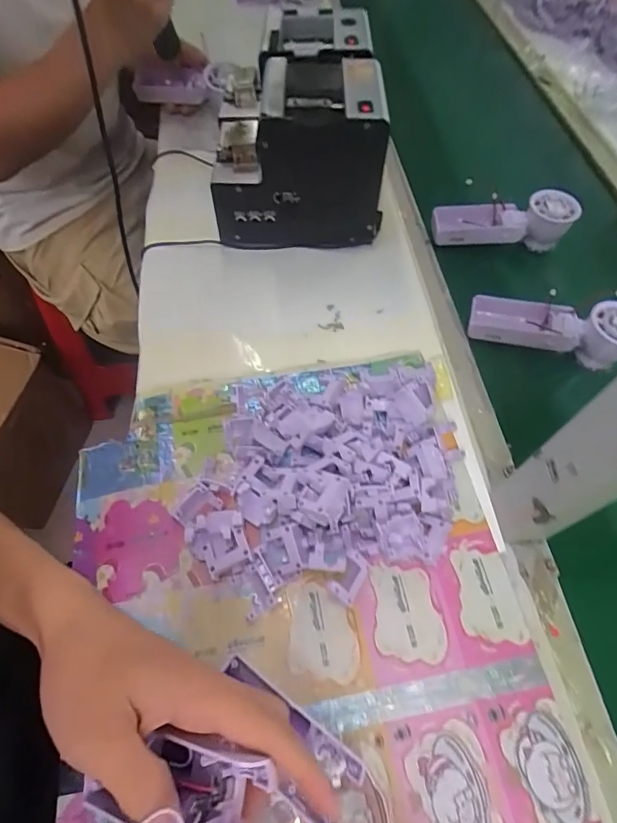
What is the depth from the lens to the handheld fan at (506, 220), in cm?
56.2
